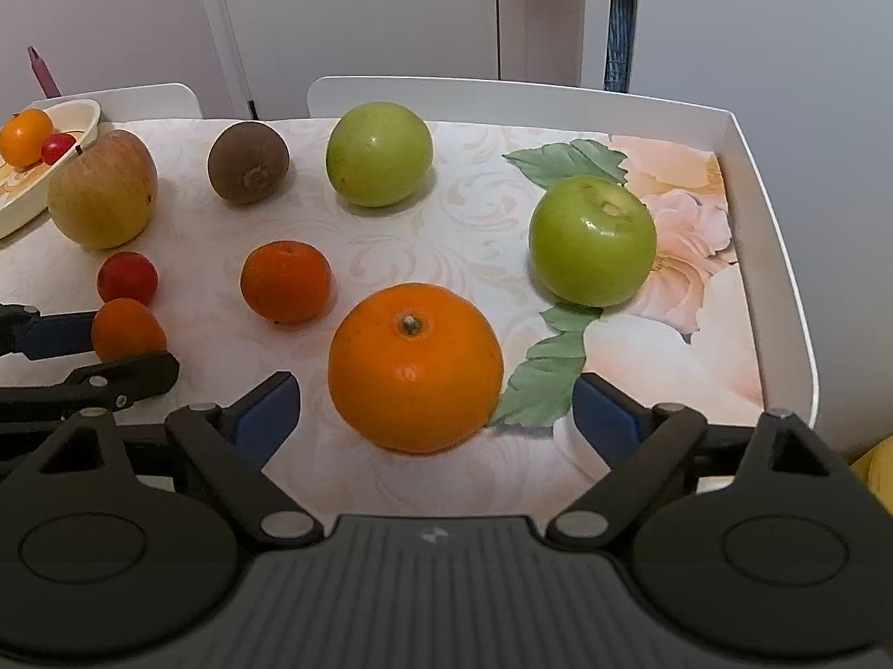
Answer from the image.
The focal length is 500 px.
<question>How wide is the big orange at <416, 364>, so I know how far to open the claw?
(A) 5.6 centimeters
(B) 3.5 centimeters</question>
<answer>(A) 5.6 centimeters</answer>
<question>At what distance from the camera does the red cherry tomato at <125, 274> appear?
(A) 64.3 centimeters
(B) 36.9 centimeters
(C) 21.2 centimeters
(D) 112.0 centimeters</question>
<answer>(C) 21.2 centimeters</answer>
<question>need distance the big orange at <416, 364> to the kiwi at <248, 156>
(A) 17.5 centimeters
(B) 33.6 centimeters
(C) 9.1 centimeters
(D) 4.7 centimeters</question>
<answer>(A) 17.5 centimeters</answer>
